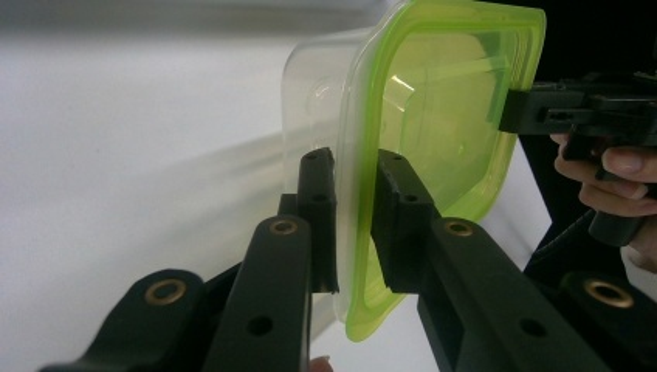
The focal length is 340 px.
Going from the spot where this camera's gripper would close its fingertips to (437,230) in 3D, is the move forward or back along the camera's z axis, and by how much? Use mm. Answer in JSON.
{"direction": "back", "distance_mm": 32}

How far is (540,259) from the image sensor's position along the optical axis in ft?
1.282

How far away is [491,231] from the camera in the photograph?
33.7cm

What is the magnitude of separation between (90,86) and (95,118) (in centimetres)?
1.4

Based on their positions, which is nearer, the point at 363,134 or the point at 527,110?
the point at 363,134

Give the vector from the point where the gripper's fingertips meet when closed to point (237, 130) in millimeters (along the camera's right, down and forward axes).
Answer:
(-51, -24, 64)

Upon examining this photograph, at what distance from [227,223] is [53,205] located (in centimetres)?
6.4

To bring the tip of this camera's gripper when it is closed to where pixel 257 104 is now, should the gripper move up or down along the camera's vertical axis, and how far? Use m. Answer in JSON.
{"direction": "up", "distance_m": 0.040}

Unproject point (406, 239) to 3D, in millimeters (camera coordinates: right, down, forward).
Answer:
(19, 13, 84)

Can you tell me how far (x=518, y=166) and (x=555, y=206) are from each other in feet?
0.304

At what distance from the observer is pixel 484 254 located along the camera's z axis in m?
0.067

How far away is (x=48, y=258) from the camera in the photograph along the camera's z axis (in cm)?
11.3

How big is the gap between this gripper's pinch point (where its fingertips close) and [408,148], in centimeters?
7.6

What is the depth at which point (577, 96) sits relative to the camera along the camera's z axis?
177 millimetres

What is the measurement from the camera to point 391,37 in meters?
0.089

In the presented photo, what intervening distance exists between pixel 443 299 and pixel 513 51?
0.158 m

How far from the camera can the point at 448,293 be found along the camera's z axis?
6.5cm

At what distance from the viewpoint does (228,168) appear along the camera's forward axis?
16.4cm

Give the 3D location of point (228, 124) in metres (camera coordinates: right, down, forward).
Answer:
(-0.050, -0.031, 0.169)

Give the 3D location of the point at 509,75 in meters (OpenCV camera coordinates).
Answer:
(0.098, -0.060, 0.181)

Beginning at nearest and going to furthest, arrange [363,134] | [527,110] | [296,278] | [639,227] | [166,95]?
[296,278], [363,134], [166,95], [527,110], [639,227]

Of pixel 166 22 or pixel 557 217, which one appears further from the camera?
pixel 557 217

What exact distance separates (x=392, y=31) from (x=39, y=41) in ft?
0.428

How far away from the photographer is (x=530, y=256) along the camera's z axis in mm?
390

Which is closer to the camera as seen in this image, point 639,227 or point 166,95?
point 166,95

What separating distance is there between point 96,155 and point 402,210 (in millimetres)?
118

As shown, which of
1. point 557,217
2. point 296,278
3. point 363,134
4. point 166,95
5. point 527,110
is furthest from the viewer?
point 557,217
